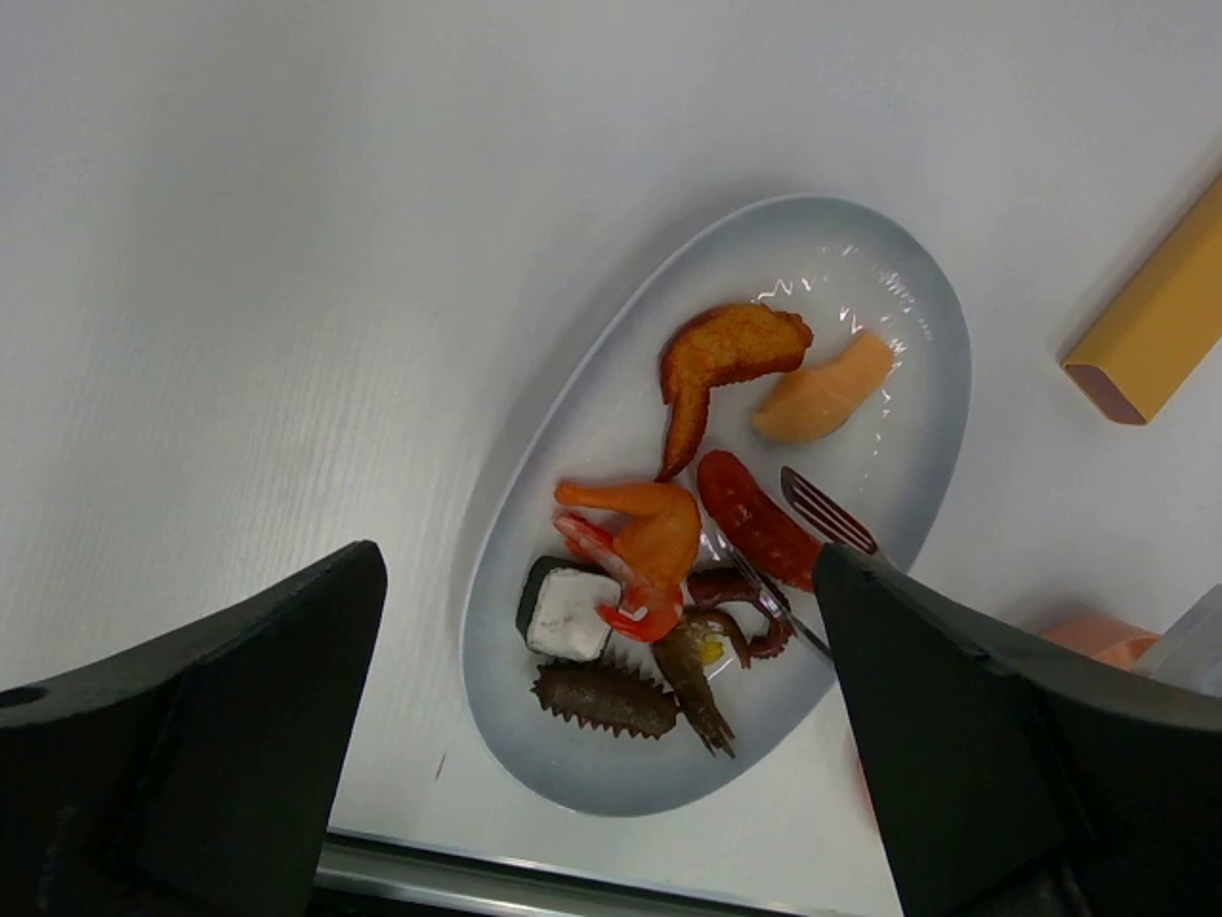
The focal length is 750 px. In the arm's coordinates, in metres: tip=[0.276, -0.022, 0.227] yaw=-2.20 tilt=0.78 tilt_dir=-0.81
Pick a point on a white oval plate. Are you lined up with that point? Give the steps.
White oval plate: at (573, 421)
Going straight down, the gripper lands at: (531, 466)
Error right in the image ≈ 0.020 m
Error up in the image ≈ 0.020 m
Image right, in the arm's axes = (cos(yaw), sin(yaw)) = (cos(-2.20), sin(-2.20)) = (-0.589, -0.808)
Image up, in the arm's axes = (-sin(yaw), cos(yaw)) = (0.808, -0.589)
Move = error right · image right + error up · image up = 0.020 · (-0.589, -0.808) + 0.020 · (0.808, -0.589) = (0.004, -0.028) m
New position = tip + move = (0.276, -0.022) + (0.004, -0.028) = (0.280, -0.050) m
Length of the move = √(0.004² + (-0.028)²) = 0.028 m
Lined up (within 0.02 m)? 0.028 ≥ 0.02, so no
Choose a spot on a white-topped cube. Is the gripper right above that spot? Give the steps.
White-topped cube: at (569, 616)
Going straight down, the gripper lands at: (531, 466)
Error right in the image ≈ 0.017 m
Error up in the image ≈ -0.068 m
Image right, in the arm's axes = (cos(yaw), sin(yaw)) = (cos(-2.20), sin(-2.20)) = (-0.589, -0.808)
Image up, in the arm's axes = (-sin(yaw), cos(yaw)) = (0.808, -0.589)
Move = error right · image right + error up · image up = 0.017 · (-0.589, -0.808) + (-0.068) · (0.808, -0.589) = (-0.065, 0.026) m
New position = tip + move = (0.276, -0.022) + (-0.065, 0.026) = (0.211, 0.004) m
Length of the move = √((-0.065)² + 0.026²) = 0.070 m
Lined up (within 0.02 m)? 0.070 ≥ 0.02, so no
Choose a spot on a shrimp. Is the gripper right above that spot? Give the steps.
Shrimp: at (640, 535)
Going straight down, the gripper lands at: (531, 466)
Error right in the image ≈ 0.051 m
Error up in the image ≈ -0.032 m
Image right, in the arm's axes = (cos(yaw), sin(yaw)) = (cos(-2.20), sin(-2.20)) = (-0.589, -0.808)
Image up, in the arm's axes = (-sin(yaw), cos(yaw)) = (0.808, -0.589)
Move = error right · image right + error up · image up = 0.051 · (-0.589, -0.808) + (-0.032) · (0.808, -0.589) = (-0.056, -0.022) m
New position = tip + move = (0.276, -0.022) + (-0.056, -0.022) = (0.220, -0.044) m
Length of the move = √((-0.056)² + (-0.022)²) = 0.060 m
Lined up (within 0.02 m)? 0.060 ≥ 0.02, so no
